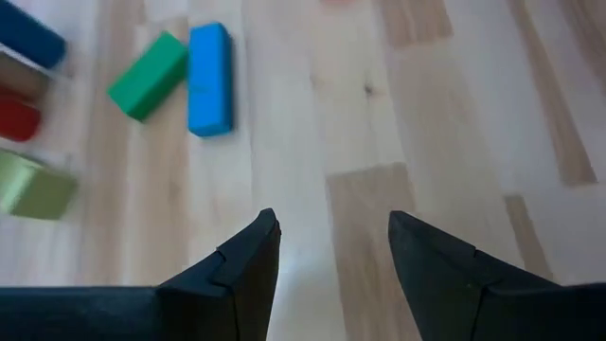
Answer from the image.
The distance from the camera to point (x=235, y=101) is 8 in.
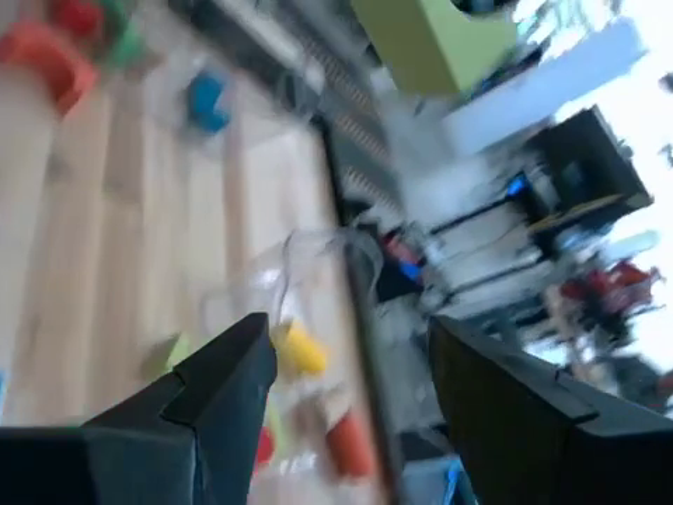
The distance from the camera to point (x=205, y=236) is 17 in.
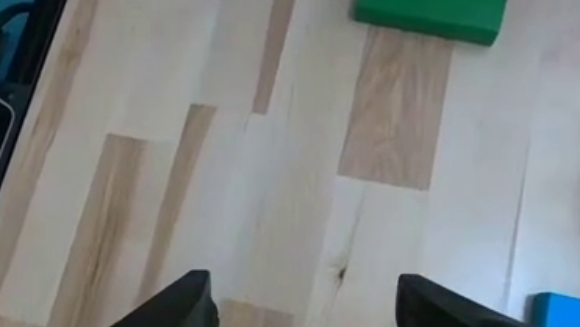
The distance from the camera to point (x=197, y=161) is 11 in.
